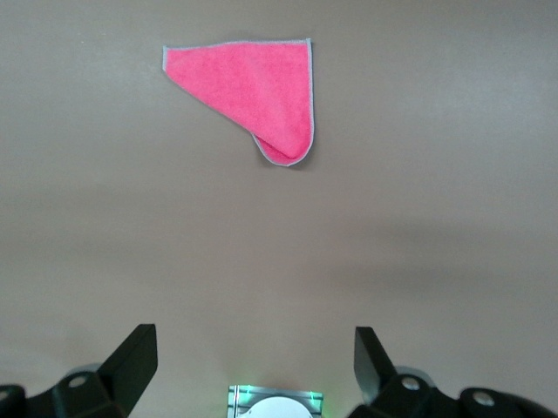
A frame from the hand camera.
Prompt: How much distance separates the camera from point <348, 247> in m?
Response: around 0.61 m

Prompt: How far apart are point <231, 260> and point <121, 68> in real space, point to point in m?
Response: around 0.37 m

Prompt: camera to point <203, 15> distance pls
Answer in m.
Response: around 0.53 m

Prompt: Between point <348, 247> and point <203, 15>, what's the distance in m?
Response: around 0.46 m

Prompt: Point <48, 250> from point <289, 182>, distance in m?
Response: around 0.46 m

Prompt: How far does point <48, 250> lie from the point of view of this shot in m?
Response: around 0.62 m

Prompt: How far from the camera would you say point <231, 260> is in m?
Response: around 0.62 m

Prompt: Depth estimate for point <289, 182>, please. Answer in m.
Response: around 0.59 m

